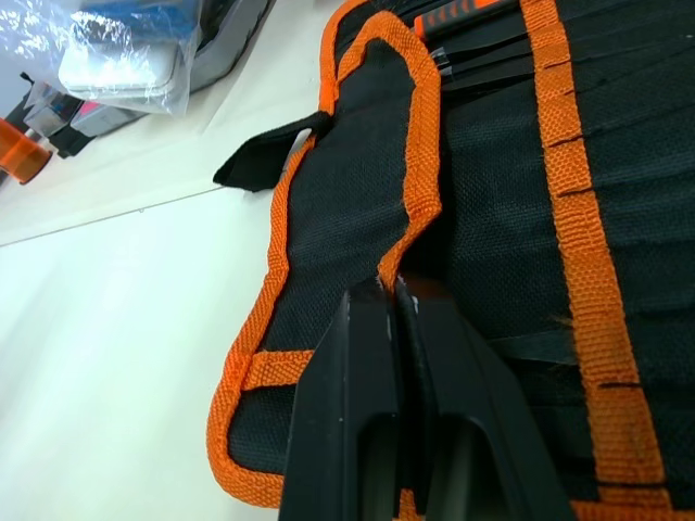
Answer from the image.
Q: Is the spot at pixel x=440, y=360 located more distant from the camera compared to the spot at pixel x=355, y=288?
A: no
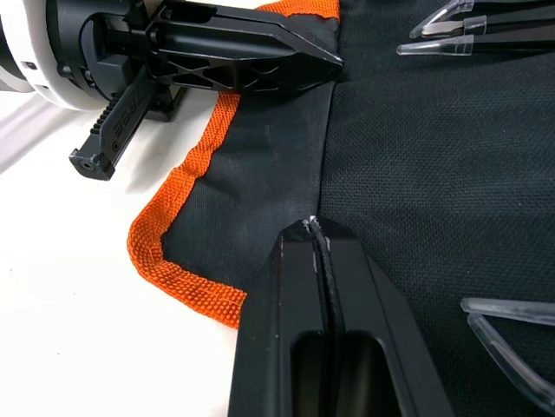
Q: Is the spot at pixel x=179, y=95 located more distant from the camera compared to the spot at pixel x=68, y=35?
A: yes
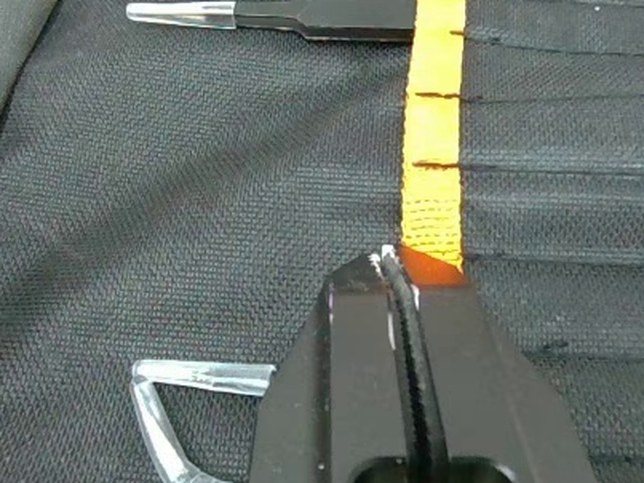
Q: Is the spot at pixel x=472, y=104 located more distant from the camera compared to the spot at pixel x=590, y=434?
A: yes
